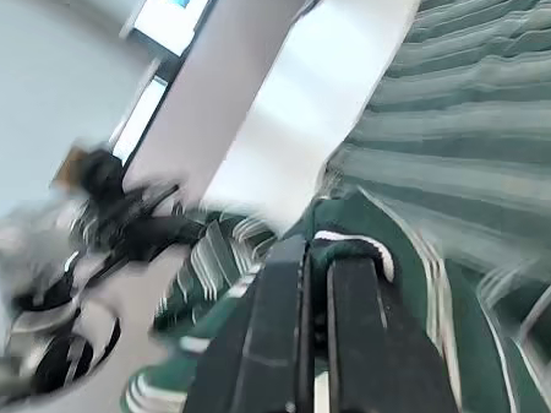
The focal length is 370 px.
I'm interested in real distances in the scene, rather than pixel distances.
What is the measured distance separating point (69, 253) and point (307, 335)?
14.02 inches

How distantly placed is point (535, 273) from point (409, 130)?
0.188m

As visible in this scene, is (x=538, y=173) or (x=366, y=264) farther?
(x=538, y=173)

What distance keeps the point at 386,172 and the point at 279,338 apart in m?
0.281

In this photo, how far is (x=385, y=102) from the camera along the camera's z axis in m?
0.376

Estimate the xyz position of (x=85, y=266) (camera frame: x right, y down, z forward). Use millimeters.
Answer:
(-179, 58, 366)

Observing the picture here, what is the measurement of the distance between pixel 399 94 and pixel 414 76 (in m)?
0.020

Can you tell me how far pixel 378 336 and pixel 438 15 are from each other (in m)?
0.392

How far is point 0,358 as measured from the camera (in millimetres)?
384

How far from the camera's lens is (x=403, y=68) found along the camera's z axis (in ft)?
1.234

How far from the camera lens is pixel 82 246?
1.169ft

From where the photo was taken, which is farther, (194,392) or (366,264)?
(366,264)

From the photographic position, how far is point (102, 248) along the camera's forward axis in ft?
1.155

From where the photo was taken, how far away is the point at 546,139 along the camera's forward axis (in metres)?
0.194

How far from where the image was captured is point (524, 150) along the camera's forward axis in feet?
0.670

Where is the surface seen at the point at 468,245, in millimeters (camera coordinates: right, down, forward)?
(113, 23, 209)

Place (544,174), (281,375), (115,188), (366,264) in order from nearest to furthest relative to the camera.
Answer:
(281,375), (366,264), (544,174), (115,188)

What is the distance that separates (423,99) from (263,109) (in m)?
0.445

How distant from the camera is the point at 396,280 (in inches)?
3.18

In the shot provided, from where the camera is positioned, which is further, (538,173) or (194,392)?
(538,173)

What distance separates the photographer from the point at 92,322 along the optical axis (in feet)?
1.346

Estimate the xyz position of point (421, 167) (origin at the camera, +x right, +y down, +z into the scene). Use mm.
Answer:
(113, -30, 282)

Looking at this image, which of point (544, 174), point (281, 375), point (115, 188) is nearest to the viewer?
point (281, 375)
